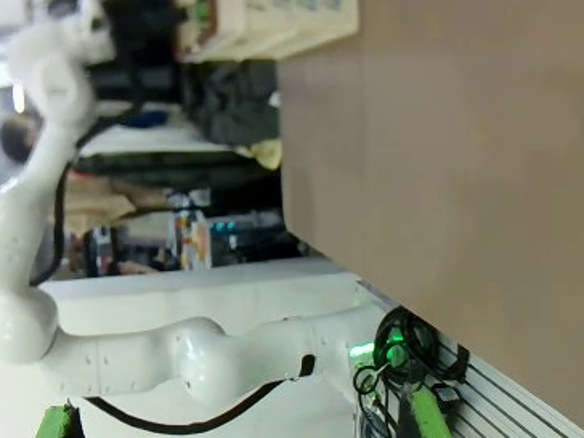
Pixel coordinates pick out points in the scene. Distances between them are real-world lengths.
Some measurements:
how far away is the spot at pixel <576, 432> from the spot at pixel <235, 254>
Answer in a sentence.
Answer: The spot at pixel <235, 254> and the spot at pixel <576, 432> are 137.5 centimetres apart.
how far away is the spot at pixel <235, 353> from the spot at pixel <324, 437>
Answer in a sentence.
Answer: The spot at pixel <324, 437> and the spot at pixel <235, 353> are 99.3 centimetres apart.
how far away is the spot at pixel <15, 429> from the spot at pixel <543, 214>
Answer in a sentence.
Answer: The spot at pixel <543, 214> and the spot at pixel <15, 429> are 160.6 centimetres apart.
